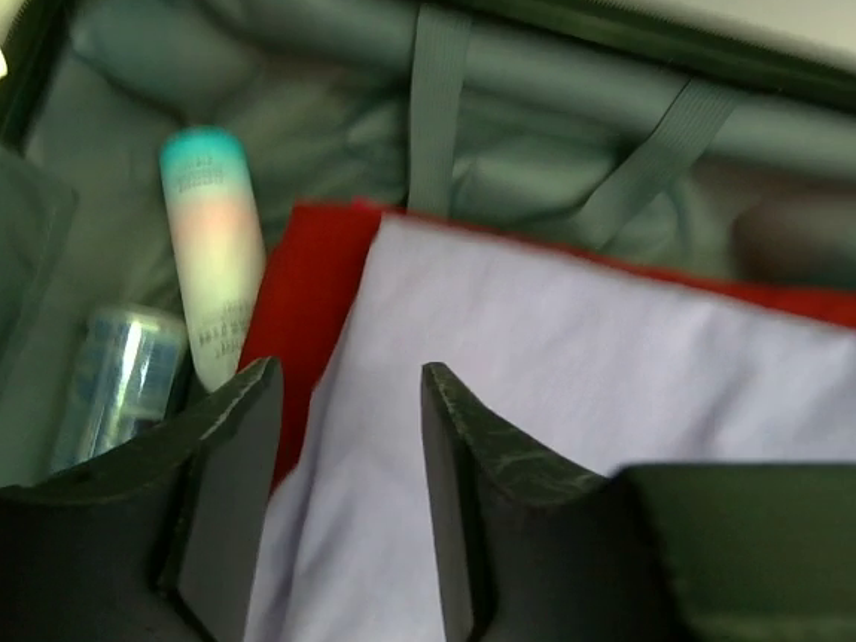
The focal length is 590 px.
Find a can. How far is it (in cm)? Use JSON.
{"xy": [131, 355], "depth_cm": 27.0}
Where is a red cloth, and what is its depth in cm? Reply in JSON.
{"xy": [313, 273], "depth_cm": 24.3}
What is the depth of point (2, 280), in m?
0.237
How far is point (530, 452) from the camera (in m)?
0.088
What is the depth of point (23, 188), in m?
0.236
